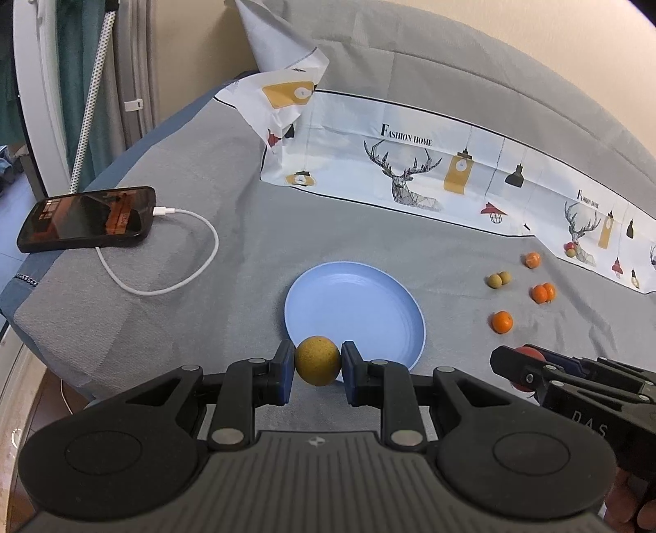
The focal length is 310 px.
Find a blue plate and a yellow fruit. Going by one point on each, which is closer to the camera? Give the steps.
Blue plate: at (342, 300), depth: about 43.5 cm
Yellow fruit: at (317, 359), depth: about 12.7 cm
Comparison: 12.7 < 43.5
Closer: yellow fruit
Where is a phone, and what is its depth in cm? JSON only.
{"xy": [115, 217], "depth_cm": 24.1}
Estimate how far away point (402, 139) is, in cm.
64.0
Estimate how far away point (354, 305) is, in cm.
43.4
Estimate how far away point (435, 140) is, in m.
0.63
